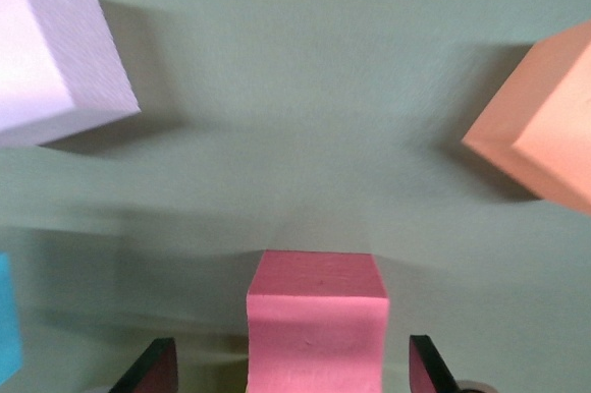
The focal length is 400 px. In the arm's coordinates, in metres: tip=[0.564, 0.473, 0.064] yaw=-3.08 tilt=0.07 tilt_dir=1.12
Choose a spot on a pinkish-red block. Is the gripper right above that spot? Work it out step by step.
Pinkish-red block: at (318, 330)
Going straight down, the gripper lands at: (293, 340)
Offset right in the picture: about 0.010 m
Offset up in the picture: about 0.004 m
Picture right, in the arm's axes = (cos(yaw), sin(yaw)) = (cos(-3.08), sin(-3.08)) = (-0.998, -0.062)
Picture up, in the arm's axes = (-sin(yaw), cos(yaw)) = (0.062, -0.998)
Move = offset right * picture right + offset up * picture up = 0.010 * (-0.998, -0.062) + 0.004 * (0.062, -0.998) = (-0.010, -0.005) m
Goal = tip + move = (0.564, 0.473) + (-0.010, -0.005) = (0.554, 0.468) m
Distance to move = sqrt((-0.010)^2 + (-0.005)^2) = 0.011 m
Lined up (within 0.02 m)? 0.011 < 0.02, so yes
